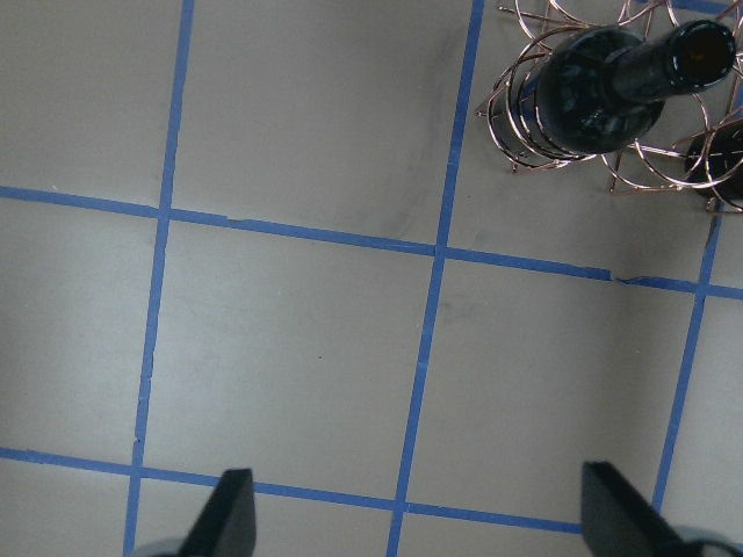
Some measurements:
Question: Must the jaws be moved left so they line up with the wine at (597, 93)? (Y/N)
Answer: N

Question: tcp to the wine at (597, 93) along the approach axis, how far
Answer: 14.1 centimeters

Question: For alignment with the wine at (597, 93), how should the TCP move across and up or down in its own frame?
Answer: right by 10.7 centimeters, up by 14.6 centimeters

